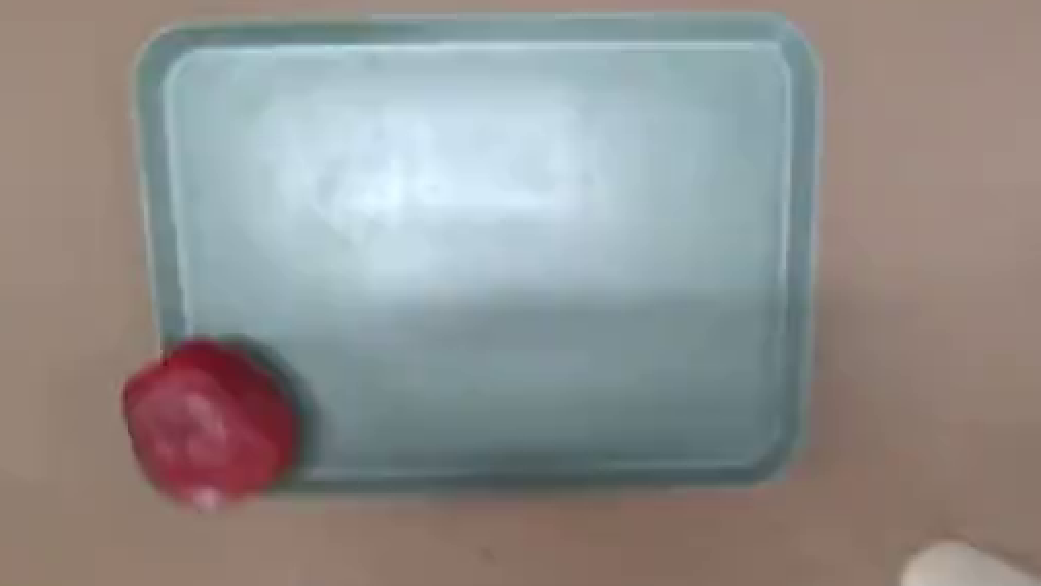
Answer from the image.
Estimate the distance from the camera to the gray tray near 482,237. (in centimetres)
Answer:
42.8
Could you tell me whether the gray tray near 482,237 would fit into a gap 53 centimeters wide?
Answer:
Yes.
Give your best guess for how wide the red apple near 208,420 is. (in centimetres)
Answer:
7.8
